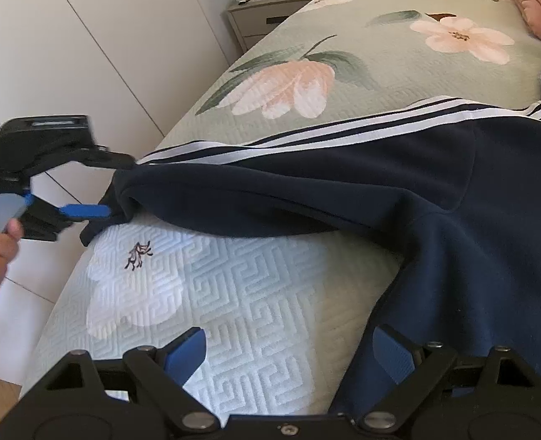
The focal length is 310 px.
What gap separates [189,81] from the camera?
1.207 metres

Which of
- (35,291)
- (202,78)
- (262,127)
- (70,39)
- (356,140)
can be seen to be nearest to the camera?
(356,140)

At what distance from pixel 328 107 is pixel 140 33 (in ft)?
3.170

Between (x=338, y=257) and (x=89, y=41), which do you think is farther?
(x=89, y=41)

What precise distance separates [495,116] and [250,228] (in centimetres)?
28.2

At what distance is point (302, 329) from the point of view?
22.3 centimetres

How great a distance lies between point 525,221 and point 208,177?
0.287 m

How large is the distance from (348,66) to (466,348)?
1.317 feet

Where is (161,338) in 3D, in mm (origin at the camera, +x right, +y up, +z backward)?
(-102, -105, -257)

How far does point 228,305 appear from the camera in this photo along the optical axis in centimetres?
25.5

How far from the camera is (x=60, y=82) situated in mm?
755

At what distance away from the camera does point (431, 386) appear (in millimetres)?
60

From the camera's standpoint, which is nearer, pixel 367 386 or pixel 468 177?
pixel 367 386

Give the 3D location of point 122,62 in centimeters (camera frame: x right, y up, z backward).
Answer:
(-53.5, 57.7, -91.9)

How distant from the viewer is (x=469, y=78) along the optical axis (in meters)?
0.332

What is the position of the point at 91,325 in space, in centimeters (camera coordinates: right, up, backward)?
(-20.7, -11.3, -29.6)

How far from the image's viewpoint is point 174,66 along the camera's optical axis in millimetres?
1115

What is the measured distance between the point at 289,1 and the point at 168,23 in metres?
0.477

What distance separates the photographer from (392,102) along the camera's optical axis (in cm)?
33.8

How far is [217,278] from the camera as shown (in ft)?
0.898

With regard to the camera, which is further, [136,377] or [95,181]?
[95,181]

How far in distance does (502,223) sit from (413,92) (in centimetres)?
21.6

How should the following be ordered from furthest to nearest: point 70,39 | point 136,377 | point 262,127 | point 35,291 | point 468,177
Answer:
point 35,291, point 70,39, point 262,127, point 468,177, point 136,377
